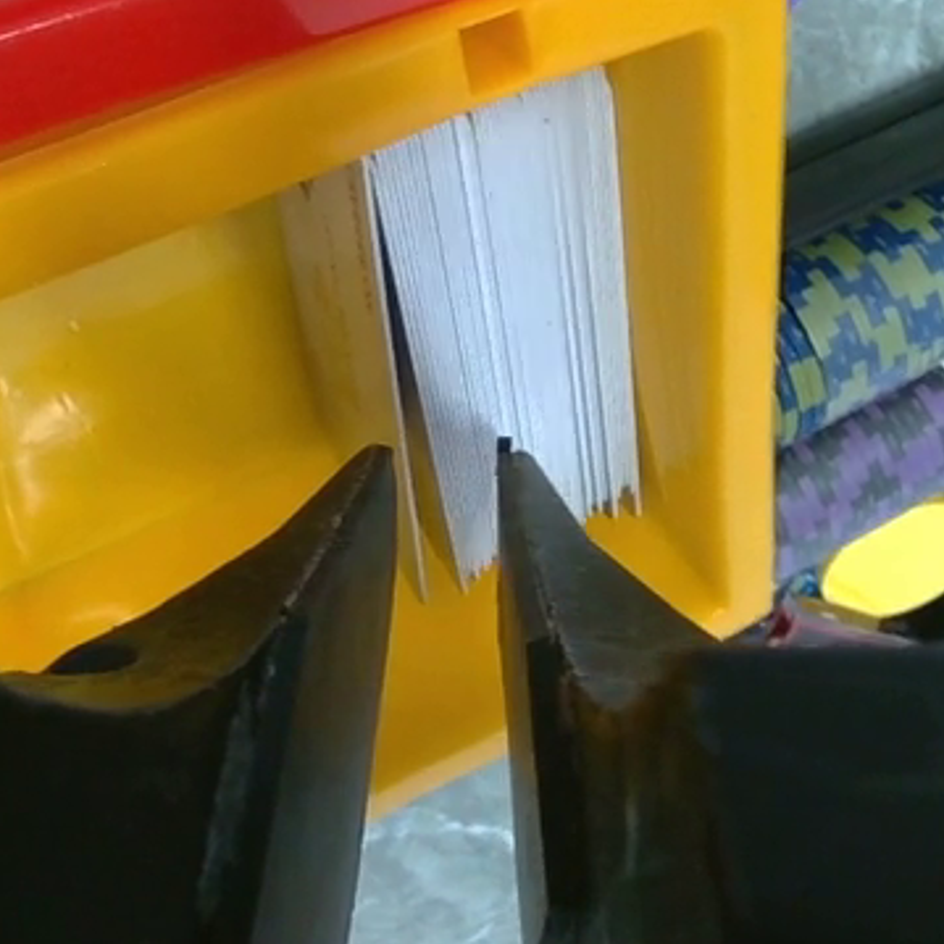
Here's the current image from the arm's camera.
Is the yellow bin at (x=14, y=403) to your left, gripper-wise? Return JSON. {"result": true}
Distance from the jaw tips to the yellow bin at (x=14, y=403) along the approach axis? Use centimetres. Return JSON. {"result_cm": 2.7}
